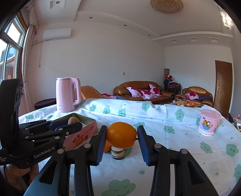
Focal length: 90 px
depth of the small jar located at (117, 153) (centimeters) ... 19.5
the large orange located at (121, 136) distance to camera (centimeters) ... 10.1
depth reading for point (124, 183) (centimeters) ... 13.2
